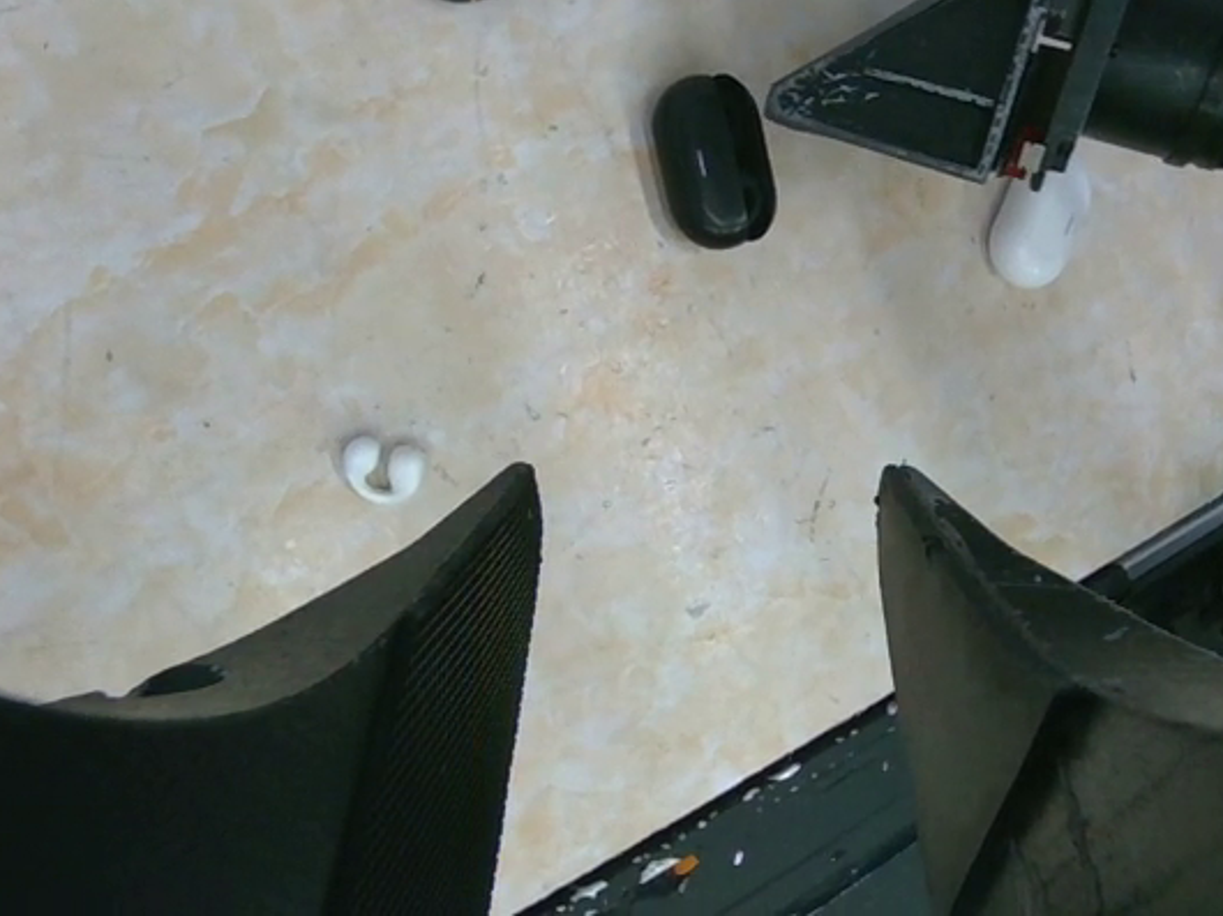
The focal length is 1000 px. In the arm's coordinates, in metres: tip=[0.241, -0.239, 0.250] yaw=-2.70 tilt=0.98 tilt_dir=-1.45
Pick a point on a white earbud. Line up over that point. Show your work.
White earbud: at (404, 471)
Where the gripper would land: (430, 437)
Error right in the picture ≈ -0.011 m
Error up in the picture ≈ -0.011 m
Picture right, in the arm's axes = (cos(yaw), sin(yaw)) = (cos(-2.70), sin(-2.70)) = (-0.904, -0.427)
Picture up, in the arm's axes = (-sin(yaw), cos(yaw)) = (0.427, -0.904)
Move = error right × picture right + error up × picture up = -0.011 × (-0.904, -0.427) + (-0.011) × (0.427, -0.904) = (0.005, 0.015) m
New position = tip + move = (0.241, -0.239) + (0.005, 0.015) = (0.246, -0.224) m
Length of the move = √(0.005² + 0.015²) = 0.016 m
Lined up before the move (within 0.02 m)? 0.016 < 0.02, so yes
